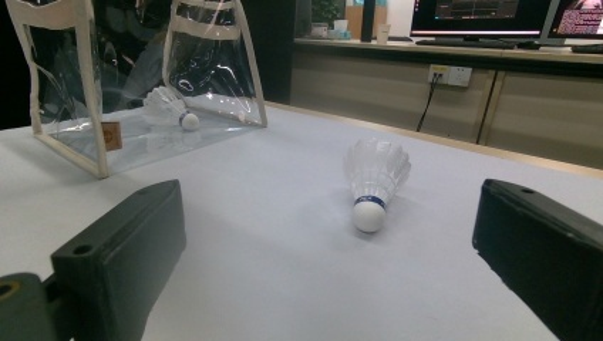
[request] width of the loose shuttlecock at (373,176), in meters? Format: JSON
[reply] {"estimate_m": 0.050}
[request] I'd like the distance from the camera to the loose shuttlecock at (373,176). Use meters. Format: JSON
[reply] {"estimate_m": 0.259}
